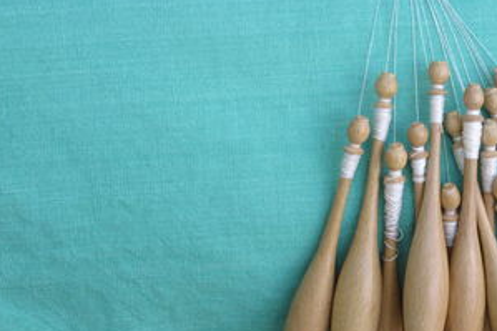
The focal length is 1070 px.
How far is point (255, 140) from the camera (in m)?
0.459
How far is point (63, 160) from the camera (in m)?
0.457
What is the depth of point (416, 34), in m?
0.470
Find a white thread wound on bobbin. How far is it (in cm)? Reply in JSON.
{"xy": [393, 205], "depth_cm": 45.4}
